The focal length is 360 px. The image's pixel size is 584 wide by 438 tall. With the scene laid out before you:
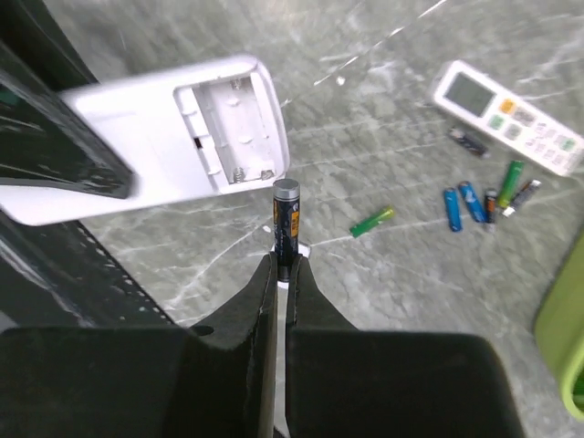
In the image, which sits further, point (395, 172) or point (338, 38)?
point (395, 172)

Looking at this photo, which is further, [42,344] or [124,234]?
[124,234]

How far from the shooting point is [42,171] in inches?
5.25

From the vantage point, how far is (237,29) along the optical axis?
0.270 meters

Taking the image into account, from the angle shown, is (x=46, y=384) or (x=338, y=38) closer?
(x=46, y=384)

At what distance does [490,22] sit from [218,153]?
0.264 meters

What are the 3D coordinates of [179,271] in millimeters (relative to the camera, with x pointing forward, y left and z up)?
(341, 113, -52)

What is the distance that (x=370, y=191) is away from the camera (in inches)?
12.85

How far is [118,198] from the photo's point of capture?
0.485ft

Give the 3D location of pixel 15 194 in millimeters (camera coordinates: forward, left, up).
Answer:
(151, 120, 9)

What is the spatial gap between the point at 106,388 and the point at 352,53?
0.297 m

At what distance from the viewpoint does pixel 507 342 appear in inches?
16.04

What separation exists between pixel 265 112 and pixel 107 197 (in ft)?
0.255

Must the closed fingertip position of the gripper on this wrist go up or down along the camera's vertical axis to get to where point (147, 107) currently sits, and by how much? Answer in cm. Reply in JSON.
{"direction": "up", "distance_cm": 5.8}

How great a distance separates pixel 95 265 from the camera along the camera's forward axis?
33.0 cm

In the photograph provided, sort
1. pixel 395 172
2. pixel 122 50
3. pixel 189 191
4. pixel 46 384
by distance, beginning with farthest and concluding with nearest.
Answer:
pixel 395 172, pixel 122 50, pixel 189 191, pixel 46 384

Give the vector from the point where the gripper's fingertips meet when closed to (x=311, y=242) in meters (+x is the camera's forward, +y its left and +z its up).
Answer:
(0.191, -0.018, -0.005)

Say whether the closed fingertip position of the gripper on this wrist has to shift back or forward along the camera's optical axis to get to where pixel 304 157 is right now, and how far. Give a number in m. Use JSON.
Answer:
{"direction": "forward", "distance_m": 0.161}

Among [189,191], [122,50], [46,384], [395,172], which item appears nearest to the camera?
[46,384]

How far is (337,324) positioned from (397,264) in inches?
11.45

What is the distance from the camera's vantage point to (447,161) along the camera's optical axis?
0.321m

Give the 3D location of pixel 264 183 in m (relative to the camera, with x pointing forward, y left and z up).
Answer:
(0.155, 0.015, 0.014)

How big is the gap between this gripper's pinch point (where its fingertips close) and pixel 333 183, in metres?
0.182

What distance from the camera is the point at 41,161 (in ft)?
0.431

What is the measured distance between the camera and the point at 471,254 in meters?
0.359

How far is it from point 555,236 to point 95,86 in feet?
1.351

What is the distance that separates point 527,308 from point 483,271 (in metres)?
0.080
